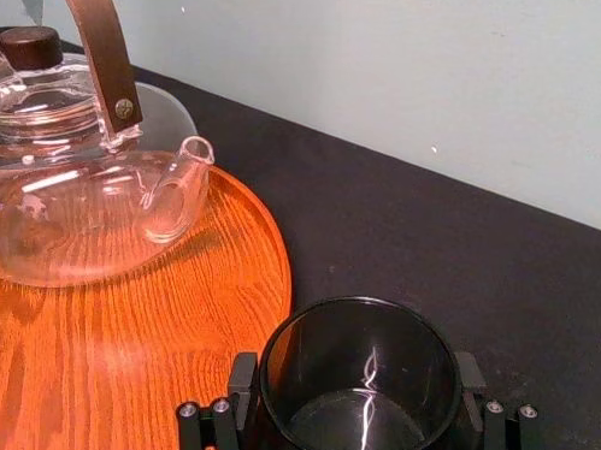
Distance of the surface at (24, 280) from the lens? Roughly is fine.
11 inches
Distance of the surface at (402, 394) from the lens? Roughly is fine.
8 inches
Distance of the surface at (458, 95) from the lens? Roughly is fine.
13 inches
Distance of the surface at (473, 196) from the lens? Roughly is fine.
14 inches
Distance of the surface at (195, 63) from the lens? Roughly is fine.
21 inches
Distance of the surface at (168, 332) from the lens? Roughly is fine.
10 inches
